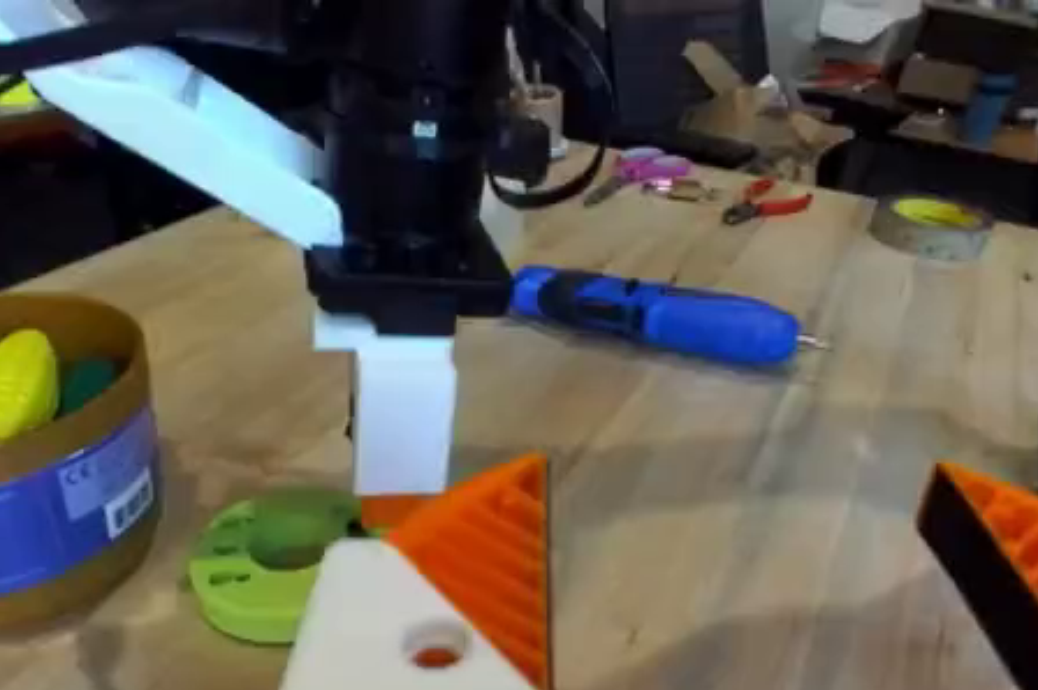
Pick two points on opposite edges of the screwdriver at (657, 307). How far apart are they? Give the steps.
True span: about 4.3 cm
Endpoints: (651, 345), (661, 283)
Apparent span = sqrt((661 - 651)^2 + (345 - 283)^2) = 63 px
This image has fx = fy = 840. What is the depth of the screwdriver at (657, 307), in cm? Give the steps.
Depth = focal length * true span / apparent span = 840 * 4.3 / 63 = 57.3 cm
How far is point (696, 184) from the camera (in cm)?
91.2
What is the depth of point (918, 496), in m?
0.469
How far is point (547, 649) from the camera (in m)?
0.144
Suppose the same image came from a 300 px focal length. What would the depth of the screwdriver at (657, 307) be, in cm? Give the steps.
Depth = focal length * true span / apparent span = 300 * 4.3 / 63 = 20.5 cm
